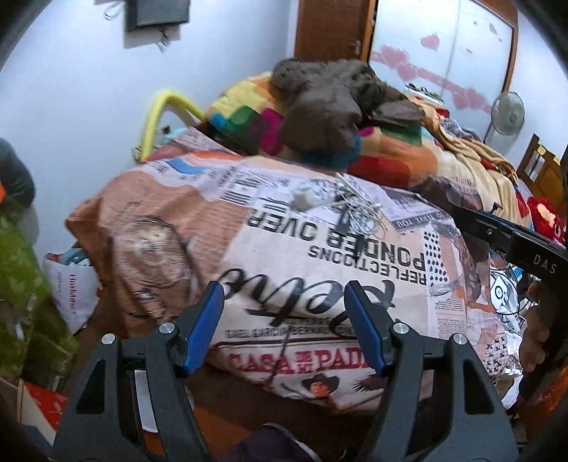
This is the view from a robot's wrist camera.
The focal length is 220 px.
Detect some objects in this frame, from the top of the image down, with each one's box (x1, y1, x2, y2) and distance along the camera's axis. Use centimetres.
1. dark brown jacket: [271, 59, 424, 152], 42.9 cm
2. colorful patchwork blanket: [206, 73, 530, 226], 49.3 cm
3. yellow foam tube: [140, 90, 204, 162], 95.2 cm
4. newspaper print blanket: [67, 151, 507, 412], 32.9 cm
5. white cable: [336, 173, 387, 240], 39.1 cm

